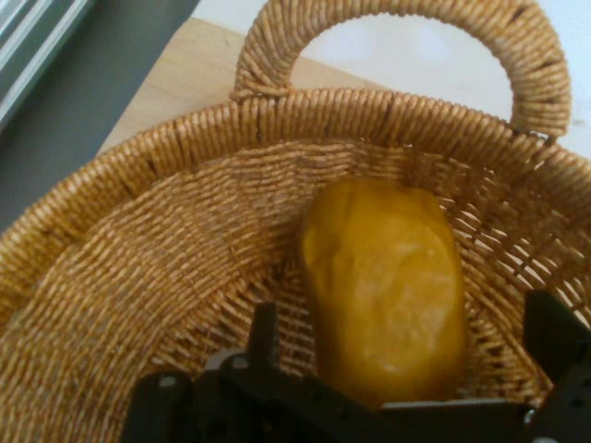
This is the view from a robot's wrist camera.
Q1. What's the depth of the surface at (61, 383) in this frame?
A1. 22 cm

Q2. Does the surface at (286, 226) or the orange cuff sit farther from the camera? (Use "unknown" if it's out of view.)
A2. unknown

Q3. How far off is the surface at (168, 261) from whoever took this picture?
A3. 23 cm

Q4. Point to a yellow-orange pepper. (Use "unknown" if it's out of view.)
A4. (387, 282)

